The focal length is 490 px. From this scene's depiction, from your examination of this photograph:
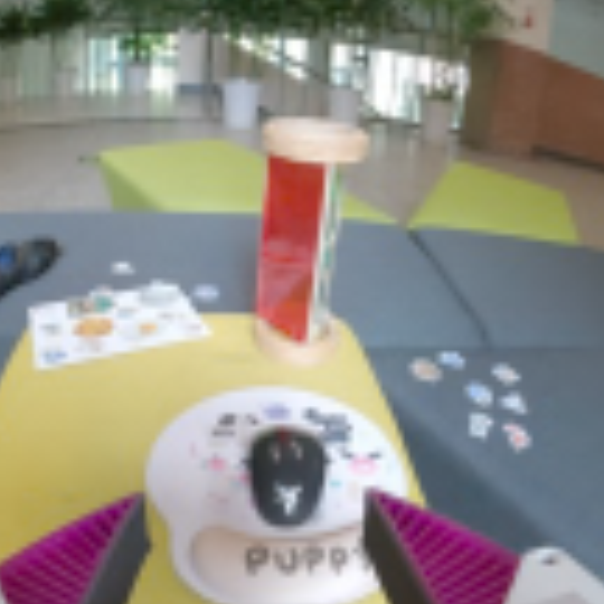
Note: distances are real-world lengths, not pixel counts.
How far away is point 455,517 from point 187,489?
1.131 feet

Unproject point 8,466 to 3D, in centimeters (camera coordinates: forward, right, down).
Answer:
(36.2, -25.8, 14.9)

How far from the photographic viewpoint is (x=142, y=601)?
11.26 inches

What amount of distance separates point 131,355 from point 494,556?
48.4cm

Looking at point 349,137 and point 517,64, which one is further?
point 517,64

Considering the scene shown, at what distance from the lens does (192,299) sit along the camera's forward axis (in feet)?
2.373

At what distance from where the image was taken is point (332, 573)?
1.004 feet

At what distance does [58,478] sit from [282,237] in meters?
0.321

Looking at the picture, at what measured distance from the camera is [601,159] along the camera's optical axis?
5.060 m

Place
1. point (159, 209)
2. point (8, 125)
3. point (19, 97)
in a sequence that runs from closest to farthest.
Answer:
1. point (159, 209)
2. point (8, 125)
3. point (19, 97)

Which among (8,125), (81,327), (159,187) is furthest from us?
(8,125)

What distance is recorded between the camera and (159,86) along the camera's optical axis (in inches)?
215.86

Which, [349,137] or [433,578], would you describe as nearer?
[433,578]

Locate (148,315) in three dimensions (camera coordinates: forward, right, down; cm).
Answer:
(59.4, -19.2, 1.7)

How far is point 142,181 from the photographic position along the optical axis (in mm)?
1211

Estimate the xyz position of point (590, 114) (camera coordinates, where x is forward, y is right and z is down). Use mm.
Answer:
(4765, 3511, -2206)

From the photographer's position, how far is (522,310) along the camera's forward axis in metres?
0.832

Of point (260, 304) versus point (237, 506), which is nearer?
point (237, 506)

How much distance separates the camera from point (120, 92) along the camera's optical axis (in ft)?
17.946

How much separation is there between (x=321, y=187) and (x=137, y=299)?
0.312m

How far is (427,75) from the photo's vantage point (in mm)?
4694

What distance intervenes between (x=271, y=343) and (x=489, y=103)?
4.793 m

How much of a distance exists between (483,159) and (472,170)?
2795 millimetres
